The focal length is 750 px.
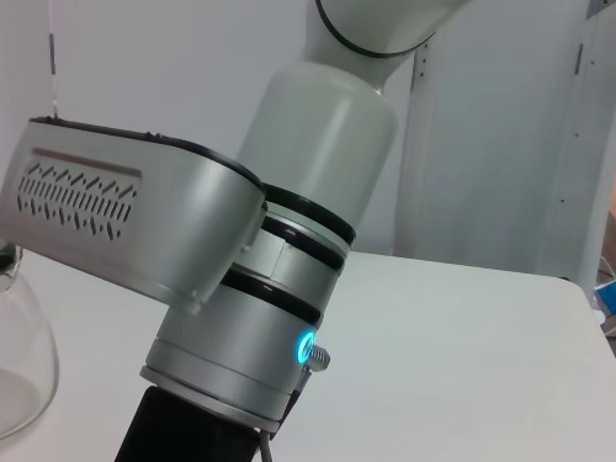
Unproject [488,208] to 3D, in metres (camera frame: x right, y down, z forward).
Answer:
(0.207, -0.025, 0.879)

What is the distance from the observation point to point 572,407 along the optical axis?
563mm

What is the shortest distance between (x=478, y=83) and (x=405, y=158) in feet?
0.36

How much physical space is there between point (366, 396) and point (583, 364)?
196 millimetres

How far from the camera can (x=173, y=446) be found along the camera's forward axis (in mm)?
251

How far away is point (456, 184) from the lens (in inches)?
34.19

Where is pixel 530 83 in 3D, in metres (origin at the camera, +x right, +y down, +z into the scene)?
(0.239, -0.160, 0.834)

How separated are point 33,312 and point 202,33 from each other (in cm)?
40.6

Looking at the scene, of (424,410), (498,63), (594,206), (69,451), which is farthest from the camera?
(594,206)

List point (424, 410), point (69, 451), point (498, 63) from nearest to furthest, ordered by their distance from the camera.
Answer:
point (69, 451) → point (424, 410) → point (498, 63)

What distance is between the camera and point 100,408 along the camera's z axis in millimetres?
509

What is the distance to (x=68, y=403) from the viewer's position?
0.51 meters

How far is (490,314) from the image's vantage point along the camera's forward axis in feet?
2.31

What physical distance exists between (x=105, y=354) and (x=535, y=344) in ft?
1.18

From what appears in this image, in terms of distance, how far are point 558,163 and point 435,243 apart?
0.16 metres

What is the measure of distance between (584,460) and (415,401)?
0.382 ft

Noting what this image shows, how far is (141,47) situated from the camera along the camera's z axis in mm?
800

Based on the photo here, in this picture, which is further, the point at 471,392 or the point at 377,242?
the point at 377,242

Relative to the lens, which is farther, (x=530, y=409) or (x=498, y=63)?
(x=498, y=63)

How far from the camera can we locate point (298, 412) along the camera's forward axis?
52.5 cm

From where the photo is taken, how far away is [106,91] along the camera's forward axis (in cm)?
81.8

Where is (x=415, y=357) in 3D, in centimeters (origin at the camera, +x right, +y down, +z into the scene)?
(8.7, 10.3, 61.4)

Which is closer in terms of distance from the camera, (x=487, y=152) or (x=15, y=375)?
(x=15, y=375)
